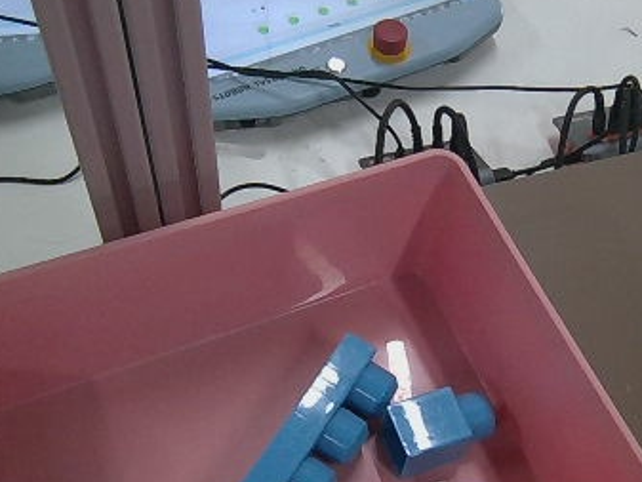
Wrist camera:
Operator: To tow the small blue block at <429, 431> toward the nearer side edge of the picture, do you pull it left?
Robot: No.
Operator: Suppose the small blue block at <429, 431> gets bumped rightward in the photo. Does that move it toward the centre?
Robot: No.
